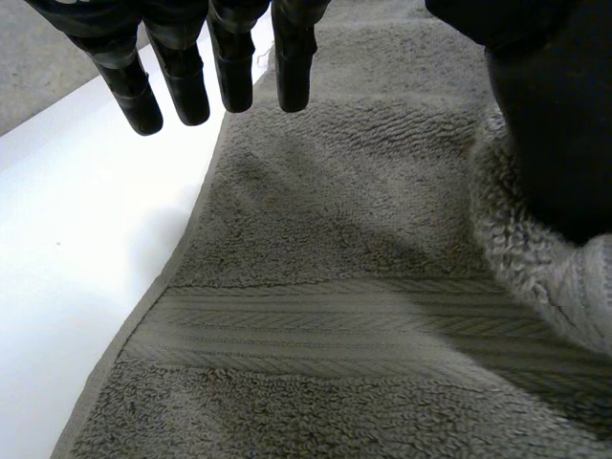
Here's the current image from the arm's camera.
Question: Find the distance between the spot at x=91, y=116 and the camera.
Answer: Its depth is about 16.3 inches.

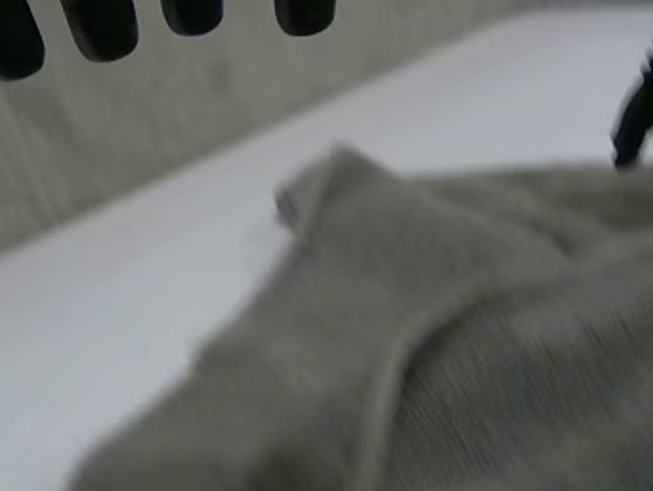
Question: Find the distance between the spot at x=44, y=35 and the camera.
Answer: Its depth is about 26.4 inches.

